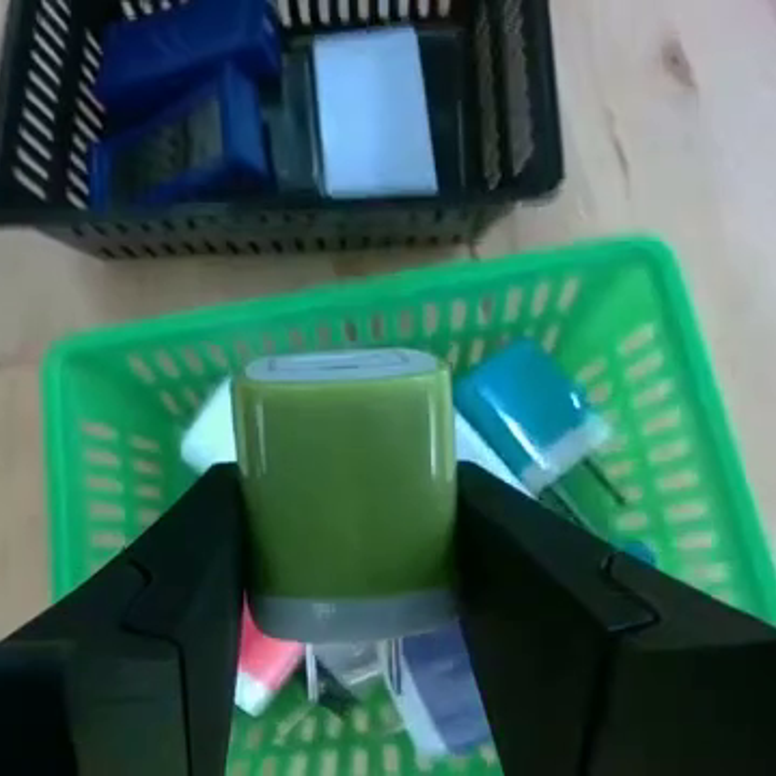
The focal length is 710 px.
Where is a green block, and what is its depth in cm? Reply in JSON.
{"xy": [341, 494], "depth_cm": 8.7}
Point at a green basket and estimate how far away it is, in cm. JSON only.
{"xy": [718, 507], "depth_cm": 14.7}
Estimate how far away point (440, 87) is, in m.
0.24
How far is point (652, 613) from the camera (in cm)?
6.2
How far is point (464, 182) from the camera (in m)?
0.23
